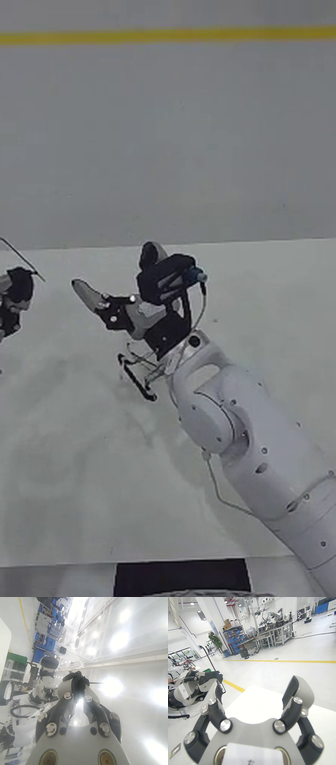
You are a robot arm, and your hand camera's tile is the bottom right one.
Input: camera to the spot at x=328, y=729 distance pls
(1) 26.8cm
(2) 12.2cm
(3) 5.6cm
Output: 1
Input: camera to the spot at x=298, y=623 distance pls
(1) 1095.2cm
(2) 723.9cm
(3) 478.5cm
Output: 3
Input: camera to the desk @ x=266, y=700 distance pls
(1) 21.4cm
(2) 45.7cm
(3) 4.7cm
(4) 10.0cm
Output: 2
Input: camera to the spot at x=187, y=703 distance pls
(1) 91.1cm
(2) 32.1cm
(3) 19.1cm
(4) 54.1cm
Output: 3
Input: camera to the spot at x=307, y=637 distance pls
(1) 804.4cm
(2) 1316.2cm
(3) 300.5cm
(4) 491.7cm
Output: 3
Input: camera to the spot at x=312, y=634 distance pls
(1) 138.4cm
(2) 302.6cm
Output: 2
